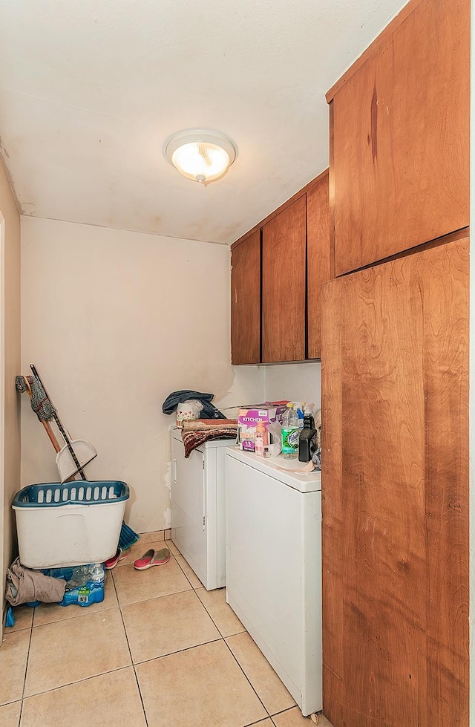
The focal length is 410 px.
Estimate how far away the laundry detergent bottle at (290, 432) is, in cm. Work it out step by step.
Endpoints: (293, 403), (287, 455)
Physical size ≈ 25.4 cm
Size in the image = √((293 - 287)² + (455 - 403)²) = 52 px
Distance from the camera = focal length · physical size / size in the image = 410 · 25.4 / 52 = 200.3 cm
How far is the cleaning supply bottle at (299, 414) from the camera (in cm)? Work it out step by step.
Endpoints: (298, 402), (299, 428)
Physical size ≈ 14.0 cm
Size in the image = √((299 - 298)² + (428 - 402)²) = 26 px
Distance from the camera = focal length · physical size / size in the image = 410 · 14.0 / 26 = 220.8 cm
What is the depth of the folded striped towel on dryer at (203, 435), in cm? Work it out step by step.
Endpoints: (182, 440), (237, 431)
Physical size ≈ 34.1 cm
Size in the image = √((237 - 182)² + (440 - 431)²) = 56 px
Distance from the camera = focal length · physical size / size in the image = 410 · 34.1 / 56 = 249.7 cm
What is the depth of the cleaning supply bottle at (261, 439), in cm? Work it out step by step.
Endpoints: (261, 421), (261, 456)
Physical size ≈ 17.5 cm
Size in the image = 456 - 421 = 35 px
Distance from the camera = focal length · physical size / size in the image = 410 · 17.5 / 35 = 205.0 cm
